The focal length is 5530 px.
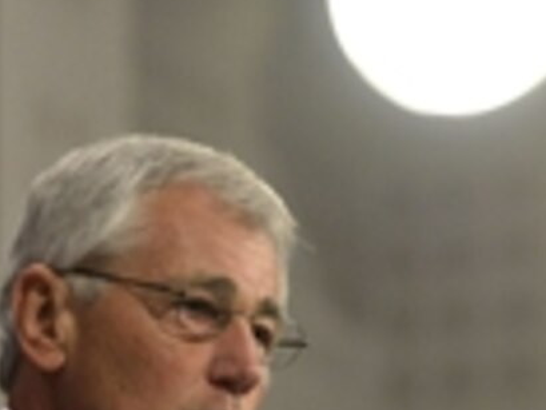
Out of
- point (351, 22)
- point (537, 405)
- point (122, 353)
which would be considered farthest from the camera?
point (537, 405)

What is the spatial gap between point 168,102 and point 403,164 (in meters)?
2.30

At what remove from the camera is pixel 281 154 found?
13.9m

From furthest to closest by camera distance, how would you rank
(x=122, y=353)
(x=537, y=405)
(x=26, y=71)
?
(x=537, y=405), (x=26, y=71), (x=122, y=353)

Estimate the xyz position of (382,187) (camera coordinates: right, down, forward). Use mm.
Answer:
(296, -47, 14948)

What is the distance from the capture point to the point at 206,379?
5.19 m

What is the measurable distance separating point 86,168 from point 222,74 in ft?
26.6

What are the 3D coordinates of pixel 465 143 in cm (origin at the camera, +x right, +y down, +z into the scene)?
(52, -17, 1497)

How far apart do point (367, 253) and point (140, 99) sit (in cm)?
255

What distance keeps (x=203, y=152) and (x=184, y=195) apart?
0.10 m

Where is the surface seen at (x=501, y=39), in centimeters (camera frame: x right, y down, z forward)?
(50, -36, 1214)

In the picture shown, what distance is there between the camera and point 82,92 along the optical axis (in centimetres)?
1096

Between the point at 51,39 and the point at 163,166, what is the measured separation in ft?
18.0

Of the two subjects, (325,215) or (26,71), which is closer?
(26,71)

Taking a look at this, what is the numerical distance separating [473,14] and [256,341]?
6605 millimetres

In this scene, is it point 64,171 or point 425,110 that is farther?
point 425,110

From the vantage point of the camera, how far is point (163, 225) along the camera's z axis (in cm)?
525

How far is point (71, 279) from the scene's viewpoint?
5253 millimetres

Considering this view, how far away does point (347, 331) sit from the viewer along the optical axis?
47.7 ft

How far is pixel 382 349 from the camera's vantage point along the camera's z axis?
1494 centimetres

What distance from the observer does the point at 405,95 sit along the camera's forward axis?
12.5 m

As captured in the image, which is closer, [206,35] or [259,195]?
[259,195]

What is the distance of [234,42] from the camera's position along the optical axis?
1360 cm
